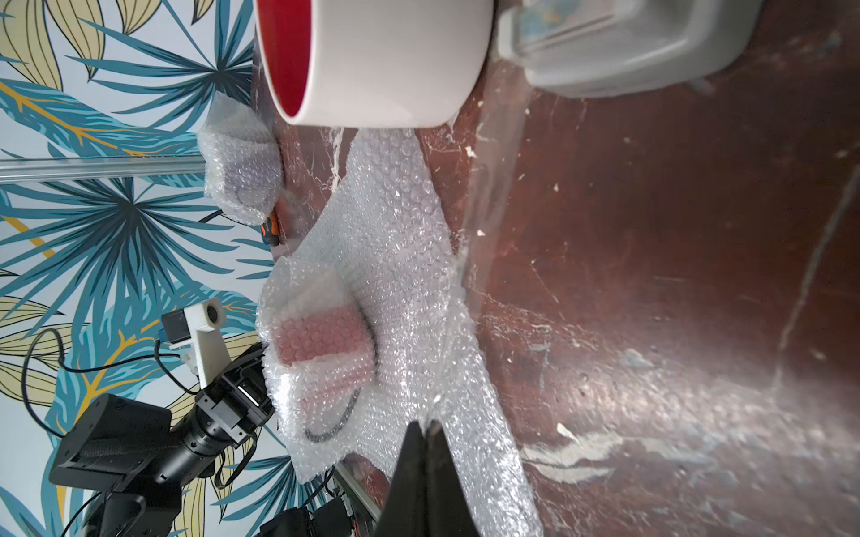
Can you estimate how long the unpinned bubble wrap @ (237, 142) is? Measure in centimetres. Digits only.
20.1
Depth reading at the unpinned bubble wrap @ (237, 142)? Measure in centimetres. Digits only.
43.9
